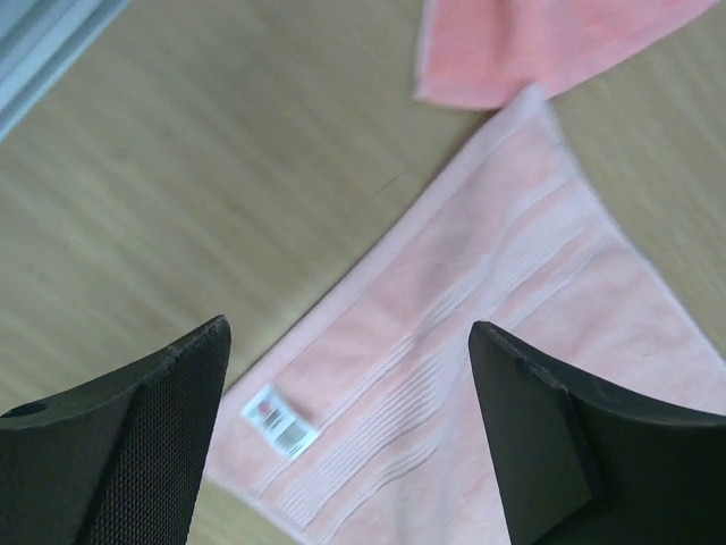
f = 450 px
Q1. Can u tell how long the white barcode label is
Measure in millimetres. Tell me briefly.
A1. Probably 53 mm.

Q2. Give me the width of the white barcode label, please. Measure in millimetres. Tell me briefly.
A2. I'd estimate 28 mm.

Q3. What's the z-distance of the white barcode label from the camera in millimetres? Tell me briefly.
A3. 314 mm or so.

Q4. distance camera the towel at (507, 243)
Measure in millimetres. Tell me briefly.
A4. 319 mm or so.

